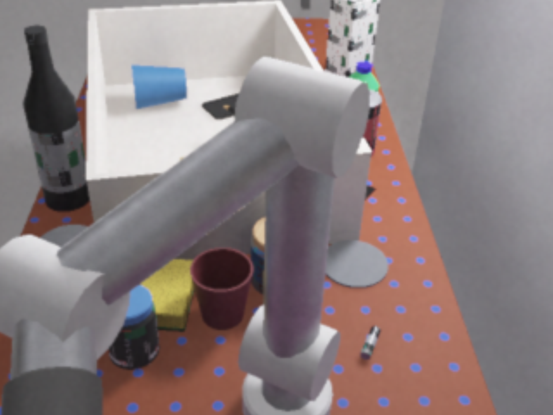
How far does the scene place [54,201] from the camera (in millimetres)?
1077

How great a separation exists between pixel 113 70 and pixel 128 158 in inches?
11.62

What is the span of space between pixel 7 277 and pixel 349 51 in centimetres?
101.0

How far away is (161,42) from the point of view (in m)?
1.40

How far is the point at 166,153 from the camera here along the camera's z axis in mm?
1230

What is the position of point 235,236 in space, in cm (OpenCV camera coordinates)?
(-6.1, 4.3, 99.2)

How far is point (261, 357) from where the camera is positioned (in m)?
0.71

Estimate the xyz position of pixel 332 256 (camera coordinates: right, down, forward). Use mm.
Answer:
(87, 76, 1016)

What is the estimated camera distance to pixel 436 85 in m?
1.85

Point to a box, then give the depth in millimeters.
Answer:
(351, 30), 1347 millimeters

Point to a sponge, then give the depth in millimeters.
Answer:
(171, 294), 903 millimeters

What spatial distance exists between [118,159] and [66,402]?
2.577 ft

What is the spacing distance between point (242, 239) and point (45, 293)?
0.51 metres

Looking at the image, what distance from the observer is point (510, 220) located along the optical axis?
1341 millimetres

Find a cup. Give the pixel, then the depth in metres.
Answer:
[222, 275], 0.920 metres

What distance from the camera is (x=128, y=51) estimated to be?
139.1cm

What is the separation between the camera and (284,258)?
2.018 feet
